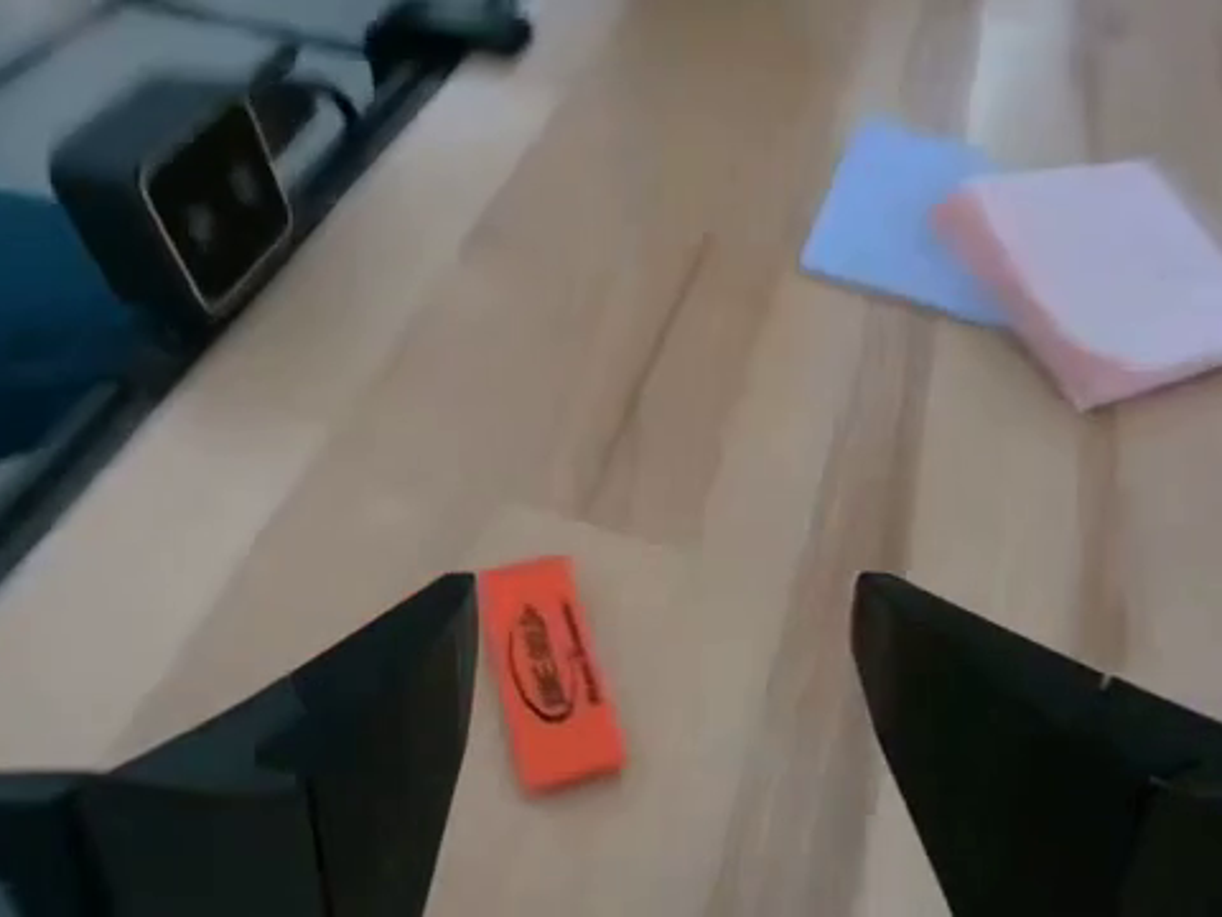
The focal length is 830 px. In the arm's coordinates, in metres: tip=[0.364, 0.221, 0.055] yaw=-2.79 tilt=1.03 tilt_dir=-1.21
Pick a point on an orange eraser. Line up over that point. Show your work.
Orange eraser: at (548, 673)
Where the gripper would land: (643, 761)
Offset right in the image: about -0.018 m
Offset up in the image: about 0.014 m
Image right, in the arm's axes = (cos(yaw), sin(yaw)) = (cos(-2.79), sin(-2.79)) = (-0.939, -0.344)
Image up, in the arm's axes = (-sin(yaw), cos(yaw)) = (0.344, -0.939)
Move = offset right * image right + offset up * image up = -0.018 * (-0.939, -0.344) + 0.014 * (0.344, -0.939) = (0.022, -0.007) m
Goal = tip + move = (0.364, 0.221) + (0.022, -0.007) = (0.386, 0.214) m
Length of the move = sqrt(0.022^2 + (-0.007)^2) = 0.023 m
Already lined up (within 0.02 m)? 0.023 >= 0.02, so no
